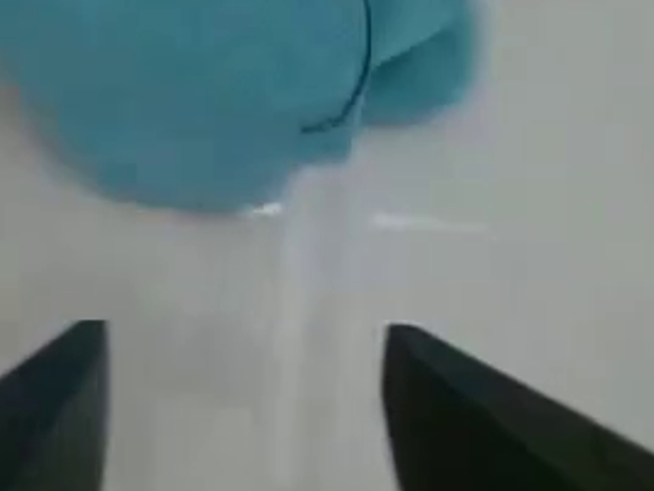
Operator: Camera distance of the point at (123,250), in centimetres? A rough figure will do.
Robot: 28 centimetres
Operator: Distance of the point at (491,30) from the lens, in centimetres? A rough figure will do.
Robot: 32 centimetres
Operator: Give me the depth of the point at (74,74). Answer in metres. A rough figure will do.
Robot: 0.27 metres
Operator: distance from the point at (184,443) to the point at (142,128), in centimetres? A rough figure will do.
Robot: 11 centimetres
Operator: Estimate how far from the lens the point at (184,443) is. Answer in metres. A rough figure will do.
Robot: 0.28 metres
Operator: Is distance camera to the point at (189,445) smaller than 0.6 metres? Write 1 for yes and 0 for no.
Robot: 1
